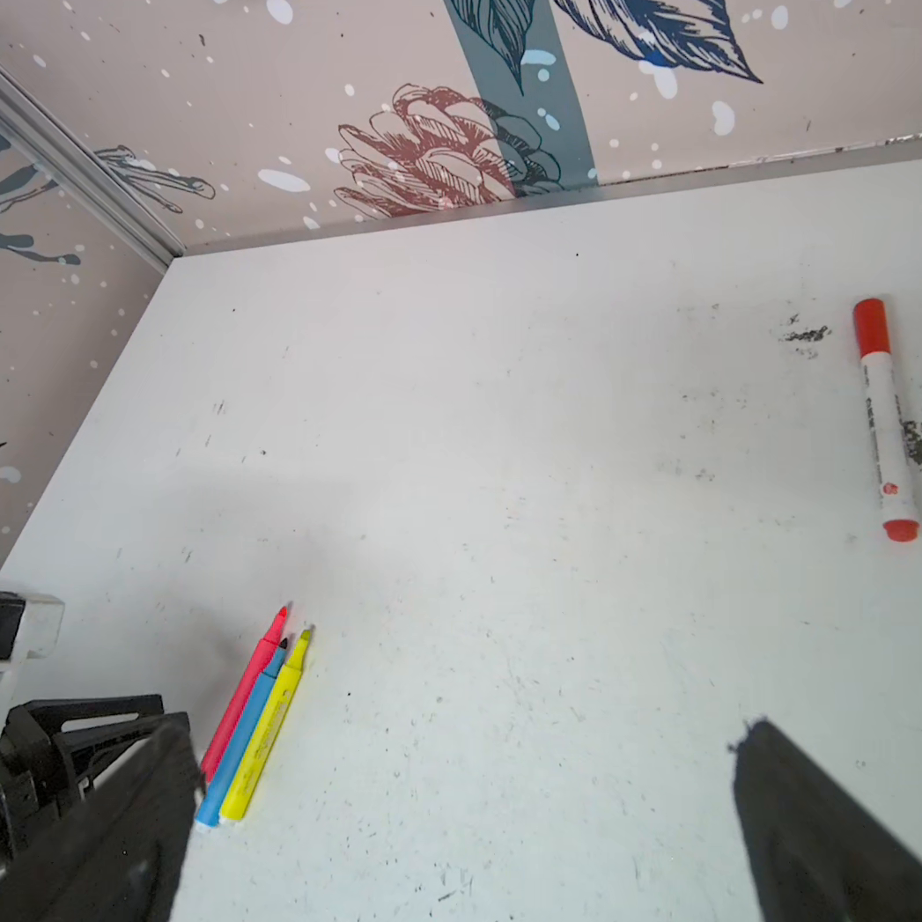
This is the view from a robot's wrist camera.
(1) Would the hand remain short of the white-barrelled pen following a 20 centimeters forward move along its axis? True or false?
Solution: true
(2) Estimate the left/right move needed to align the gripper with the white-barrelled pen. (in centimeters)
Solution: 24.3 centimeters right
